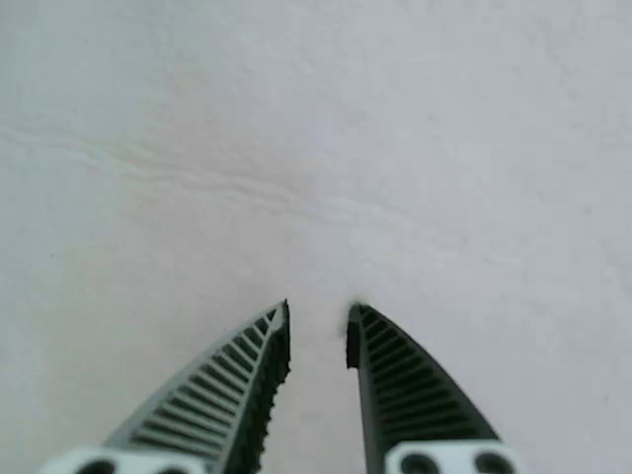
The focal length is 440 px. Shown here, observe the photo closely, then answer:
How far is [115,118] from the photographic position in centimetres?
21.0

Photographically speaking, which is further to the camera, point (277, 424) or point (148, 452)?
point (277, 424)

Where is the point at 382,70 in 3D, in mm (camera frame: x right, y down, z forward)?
(26, -65, 174)

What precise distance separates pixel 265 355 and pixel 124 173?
0.463ft

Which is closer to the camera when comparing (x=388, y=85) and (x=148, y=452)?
(x=148, y=452)

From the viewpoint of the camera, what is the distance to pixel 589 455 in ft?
0.524

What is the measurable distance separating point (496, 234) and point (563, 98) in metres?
0.052

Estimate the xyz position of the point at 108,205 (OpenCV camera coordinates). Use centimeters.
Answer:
(-9.9, -1.5, 21.3)

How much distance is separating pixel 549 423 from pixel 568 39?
0.450 ft

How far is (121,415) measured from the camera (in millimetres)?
218

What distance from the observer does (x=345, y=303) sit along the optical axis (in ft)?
0.599

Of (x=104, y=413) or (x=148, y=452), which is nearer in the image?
(x=148, y=452)

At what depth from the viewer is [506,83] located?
0.531 feet

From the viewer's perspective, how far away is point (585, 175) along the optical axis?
6.14 inches

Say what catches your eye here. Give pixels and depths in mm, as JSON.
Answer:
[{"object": "table", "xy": [296, 147], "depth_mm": 185}]

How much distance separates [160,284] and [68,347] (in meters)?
0.064

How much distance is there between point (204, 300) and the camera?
0.201m

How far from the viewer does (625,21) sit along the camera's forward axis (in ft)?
0.493
